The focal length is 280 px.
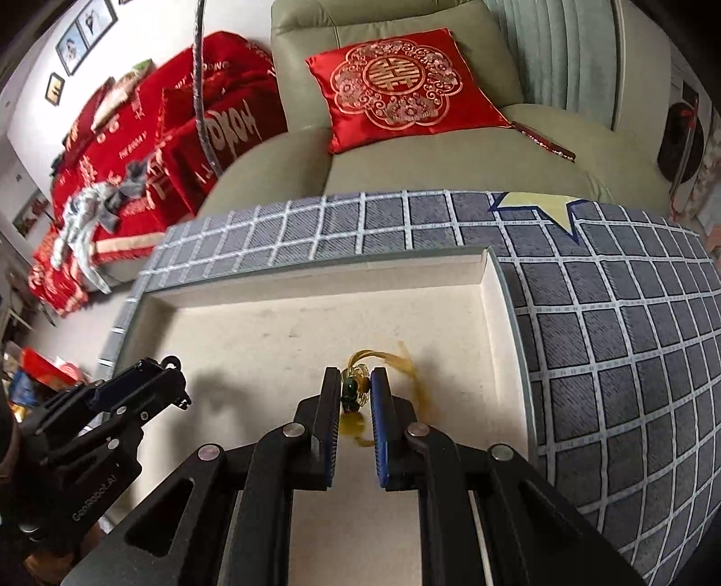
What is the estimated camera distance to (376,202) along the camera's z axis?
24.0 cm

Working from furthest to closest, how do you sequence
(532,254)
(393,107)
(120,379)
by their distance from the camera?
(393,107) → (532,254) → (120,379)

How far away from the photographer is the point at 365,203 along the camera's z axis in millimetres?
242

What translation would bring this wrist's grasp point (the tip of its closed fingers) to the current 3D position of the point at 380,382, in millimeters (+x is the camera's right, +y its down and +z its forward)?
(9, -8, -25)

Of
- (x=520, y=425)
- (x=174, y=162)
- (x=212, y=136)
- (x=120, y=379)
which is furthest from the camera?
(x=212, y=136)

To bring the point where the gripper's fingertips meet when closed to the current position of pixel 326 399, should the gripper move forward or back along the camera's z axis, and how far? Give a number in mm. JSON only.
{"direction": "back", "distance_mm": 37}

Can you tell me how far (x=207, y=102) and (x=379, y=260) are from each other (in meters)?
1.013

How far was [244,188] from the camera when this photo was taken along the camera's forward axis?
43.6cm

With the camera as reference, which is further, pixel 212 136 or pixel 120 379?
pixel 212 136

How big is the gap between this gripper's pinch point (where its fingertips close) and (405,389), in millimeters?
32

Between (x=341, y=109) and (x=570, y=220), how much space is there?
21.45 inches

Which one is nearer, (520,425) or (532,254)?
(520,425)

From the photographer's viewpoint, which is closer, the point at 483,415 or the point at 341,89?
the point at 483,415

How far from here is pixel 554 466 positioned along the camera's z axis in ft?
0.329

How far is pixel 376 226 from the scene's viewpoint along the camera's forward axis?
0.736 feet

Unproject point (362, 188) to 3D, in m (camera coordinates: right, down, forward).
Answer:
(0.017, -0.205, 0.444)

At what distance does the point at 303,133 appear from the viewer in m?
0.601

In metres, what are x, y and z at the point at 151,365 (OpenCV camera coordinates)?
(-0.130, 0.037, 0.142)

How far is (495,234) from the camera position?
19.1cm

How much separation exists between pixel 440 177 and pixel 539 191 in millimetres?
162

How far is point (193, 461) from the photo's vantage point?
5.7 cm

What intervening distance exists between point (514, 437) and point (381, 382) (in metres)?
0.073

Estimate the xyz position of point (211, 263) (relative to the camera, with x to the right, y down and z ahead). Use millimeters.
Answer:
(-146, -45, 258)

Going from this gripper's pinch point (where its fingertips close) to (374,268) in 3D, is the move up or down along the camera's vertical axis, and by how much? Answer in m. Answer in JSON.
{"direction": "up", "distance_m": 0.060}

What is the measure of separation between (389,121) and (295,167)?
0.225 meters

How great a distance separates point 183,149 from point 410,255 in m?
0.706

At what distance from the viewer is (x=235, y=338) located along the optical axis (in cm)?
19.0
